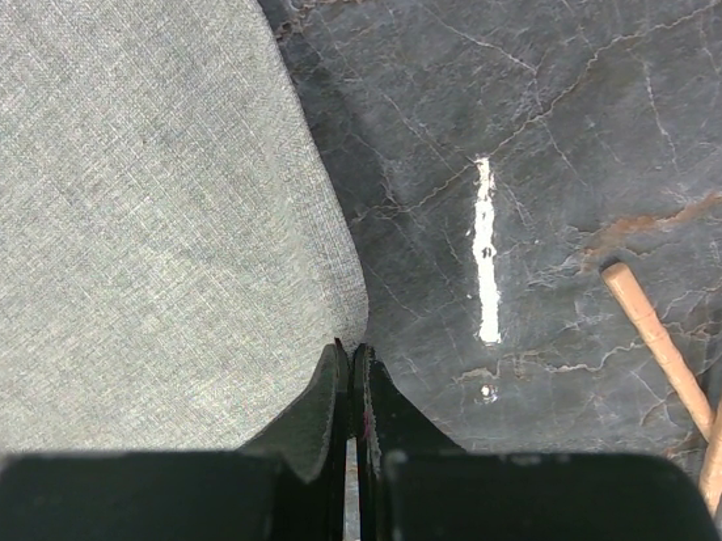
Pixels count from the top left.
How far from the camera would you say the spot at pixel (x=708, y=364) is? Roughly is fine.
7 inches
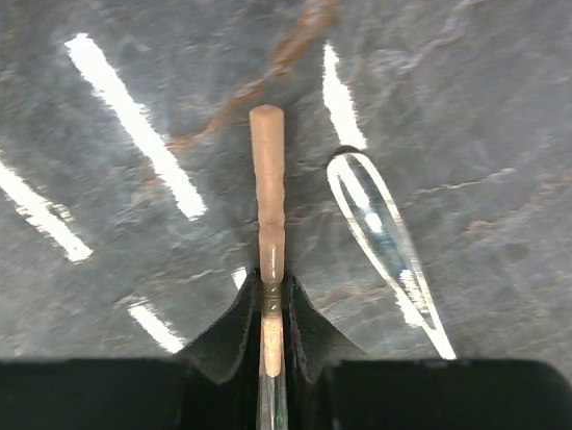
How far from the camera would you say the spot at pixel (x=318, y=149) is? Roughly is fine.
5 inches
